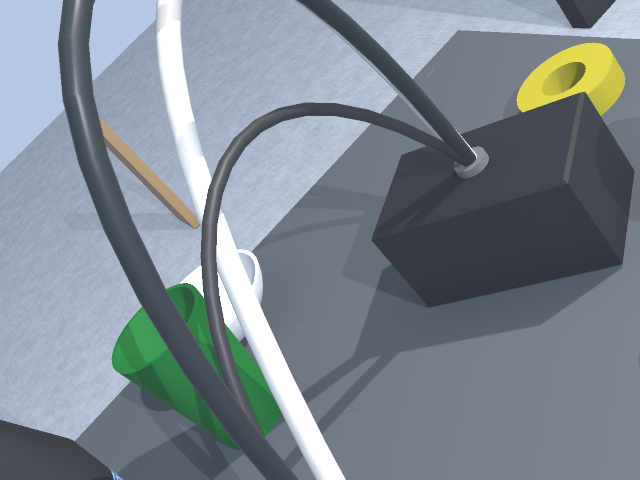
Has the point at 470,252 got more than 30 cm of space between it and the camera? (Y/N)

Y.

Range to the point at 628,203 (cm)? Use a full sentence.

Judging by eye, the point at 628,203 is 53.5 cm from the camera.

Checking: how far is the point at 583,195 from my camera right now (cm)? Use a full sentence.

Looking through the camera, the point at 583,195 is about 49.0 cm away.

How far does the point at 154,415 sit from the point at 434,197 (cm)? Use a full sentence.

The estimated distance from the point at 154,415 to the point at 434,197 is 28.7 cm.

